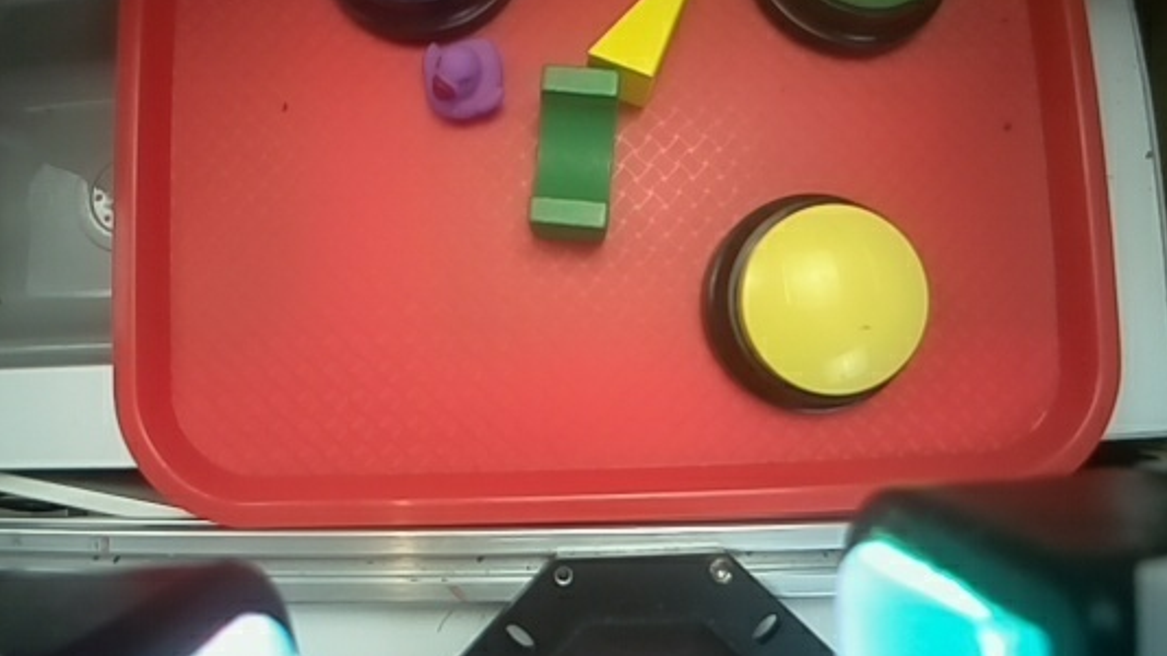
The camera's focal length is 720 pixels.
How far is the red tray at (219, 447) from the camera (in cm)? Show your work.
Real size ≈ 41.6 cm
Edge pixels: (116, 169), (1100, 169)
Size in the image = 1100 - 116 = 984 px
Depth = focal length × real size / size in the image = 720 × 41.6 / 984 = 30.4 cm
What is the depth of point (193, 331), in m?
0.301
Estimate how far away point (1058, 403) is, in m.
0.303
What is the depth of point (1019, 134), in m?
0.306
